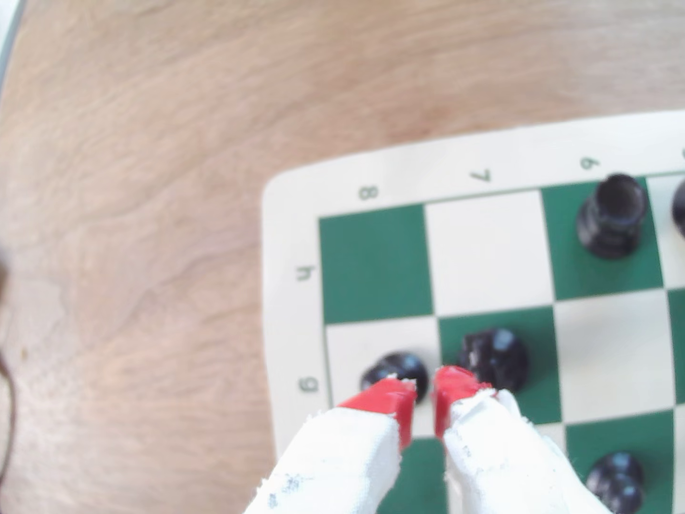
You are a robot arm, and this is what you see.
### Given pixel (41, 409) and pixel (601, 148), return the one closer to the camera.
pixel (601, 148)

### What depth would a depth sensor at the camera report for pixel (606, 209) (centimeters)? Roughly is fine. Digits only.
14

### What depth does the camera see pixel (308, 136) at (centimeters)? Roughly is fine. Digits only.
21

